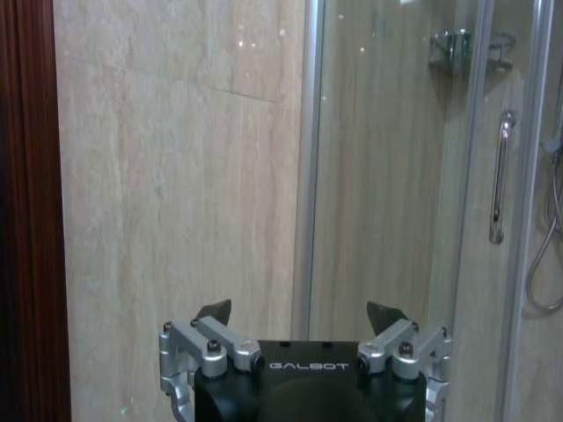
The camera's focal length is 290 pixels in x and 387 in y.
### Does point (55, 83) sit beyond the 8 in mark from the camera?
yes

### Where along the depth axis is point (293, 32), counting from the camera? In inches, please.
26.7 in

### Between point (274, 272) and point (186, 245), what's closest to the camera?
point (186, 245)

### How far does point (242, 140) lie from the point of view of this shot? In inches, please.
24.8 in

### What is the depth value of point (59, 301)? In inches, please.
17.8 in

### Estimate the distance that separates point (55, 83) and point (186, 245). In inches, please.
11.2 in

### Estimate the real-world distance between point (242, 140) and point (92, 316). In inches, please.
14.7 in

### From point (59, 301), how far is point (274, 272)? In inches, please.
16.5 in

